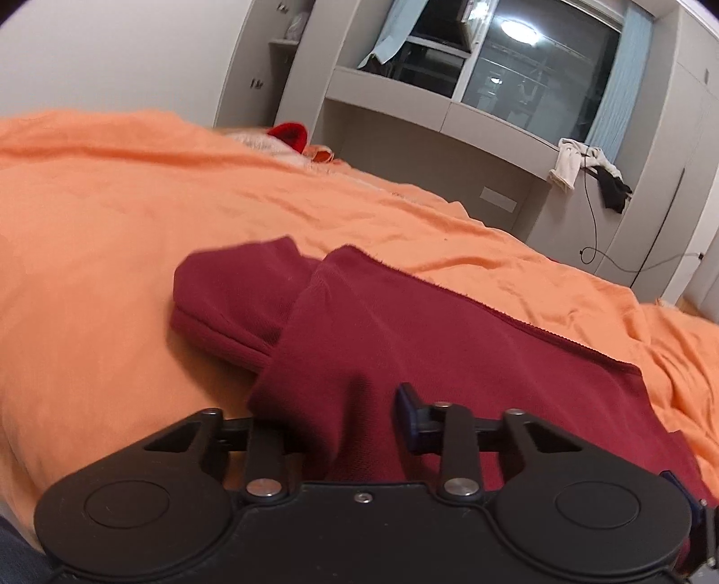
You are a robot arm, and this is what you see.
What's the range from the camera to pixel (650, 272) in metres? 1.48 metres
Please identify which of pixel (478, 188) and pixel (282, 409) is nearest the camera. Pixel (282, 409)
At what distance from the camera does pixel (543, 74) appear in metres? 1.85 metres
